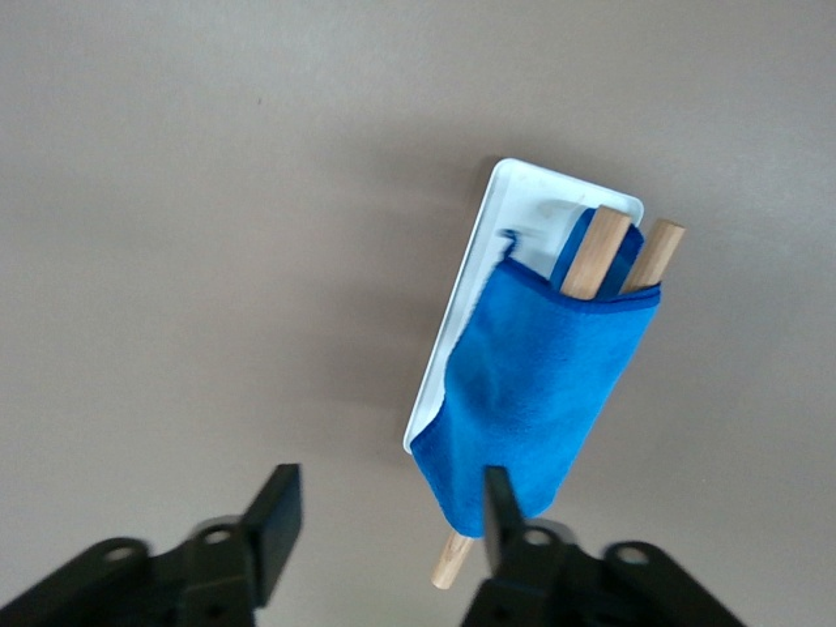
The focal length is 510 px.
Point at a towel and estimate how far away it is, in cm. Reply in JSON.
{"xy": [538, 359], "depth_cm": 25.3}
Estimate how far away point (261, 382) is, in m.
0.405
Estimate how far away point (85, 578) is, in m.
0.098
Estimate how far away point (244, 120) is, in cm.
33.4
